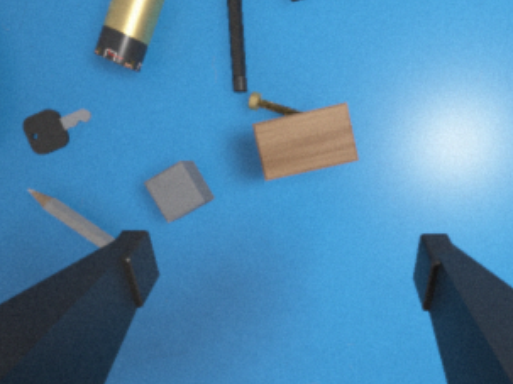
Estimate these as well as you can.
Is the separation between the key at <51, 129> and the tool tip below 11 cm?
No.

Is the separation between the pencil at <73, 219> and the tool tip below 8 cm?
No.

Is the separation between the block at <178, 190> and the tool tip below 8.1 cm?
No.

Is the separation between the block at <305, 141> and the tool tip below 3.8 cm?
No.

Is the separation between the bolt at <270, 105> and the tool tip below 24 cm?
Yes.

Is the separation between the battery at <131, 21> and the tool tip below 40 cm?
Yes.

